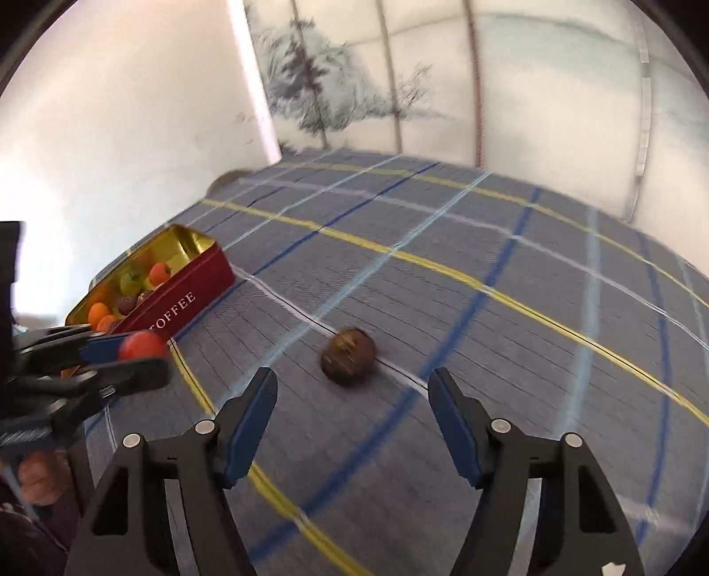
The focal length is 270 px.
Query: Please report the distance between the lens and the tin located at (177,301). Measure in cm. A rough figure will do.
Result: 23
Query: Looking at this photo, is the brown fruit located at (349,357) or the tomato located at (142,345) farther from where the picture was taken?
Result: brown fruit
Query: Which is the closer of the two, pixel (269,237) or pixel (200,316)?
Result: pixel (200,316)
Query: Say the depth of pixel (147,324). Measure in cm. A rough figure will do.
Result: 21
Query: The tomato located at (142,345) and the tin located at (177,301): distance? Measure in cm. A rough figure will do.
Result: 13
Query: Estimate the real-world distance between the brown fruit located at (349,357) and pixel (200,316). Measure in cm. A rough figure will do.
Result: 18
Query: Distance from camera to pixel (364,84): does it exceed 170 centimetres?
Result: no
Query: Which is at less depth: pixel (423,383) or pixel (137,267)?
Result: pixel (423,383)
